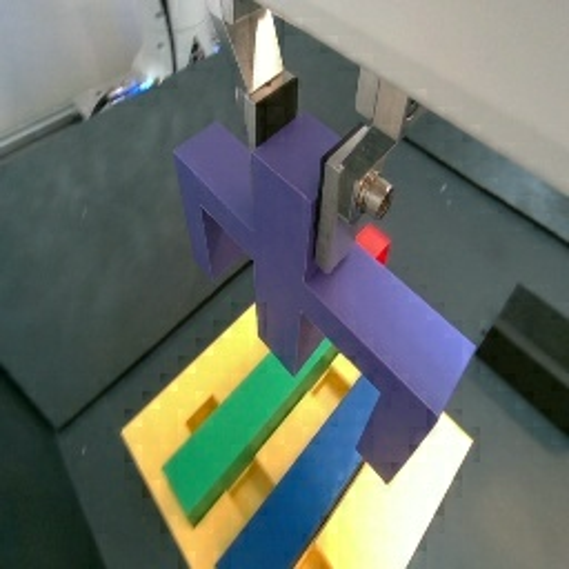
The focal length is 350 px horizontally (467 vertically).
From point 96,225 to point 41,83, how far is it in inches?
24.22

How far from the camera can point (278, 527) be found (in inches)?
10.14

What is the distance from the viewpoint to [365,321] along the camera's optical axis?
5.52 inches

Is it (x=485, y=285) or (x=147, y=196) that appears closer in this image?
(x=147, y=196)

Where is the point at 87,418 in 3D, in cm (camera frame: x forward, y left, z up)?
(38.5, 21.2, -11.1)

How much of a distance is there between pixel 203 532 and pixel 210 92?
1.255ft

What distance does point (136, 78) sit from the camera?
25.23 inches

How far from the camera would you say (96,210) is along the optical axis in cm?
39.2

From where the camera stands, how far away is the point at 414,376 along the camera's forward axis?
130 mm

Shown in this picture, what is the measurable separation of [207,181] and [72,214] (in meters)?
0.280

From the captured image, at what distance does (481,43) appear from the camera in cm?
5.8

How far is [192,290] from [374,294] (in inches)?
13.21

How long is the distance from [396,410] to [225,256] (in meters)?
0.134

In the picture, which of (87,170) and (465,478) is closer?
(465,478)

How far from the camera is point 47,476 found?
32.2cm

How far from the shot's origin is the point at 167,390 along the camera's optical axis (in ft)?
1.125

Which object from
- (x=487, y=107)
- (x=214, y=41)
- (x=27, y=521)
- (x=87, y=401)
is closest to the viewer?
(x=487, y=107)

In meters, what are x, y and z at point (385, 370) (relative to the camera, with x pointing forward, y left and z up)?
(0.133, -0.041, -0.024)

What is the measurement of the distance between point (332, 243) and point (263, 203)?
0.109 feet

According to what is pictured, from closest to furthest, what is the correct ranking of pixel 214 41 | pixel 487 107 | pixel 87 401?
pixel 487 107 → pixel 87 401 → pixel 214 41

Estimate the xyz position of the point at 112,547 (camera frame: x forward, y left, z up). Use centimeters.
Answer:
(32.2, 15.5, -18.3)

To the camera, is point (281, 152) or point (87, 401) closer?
point (281, 152)

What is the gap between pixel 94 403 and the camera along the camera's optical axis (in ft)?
1.292
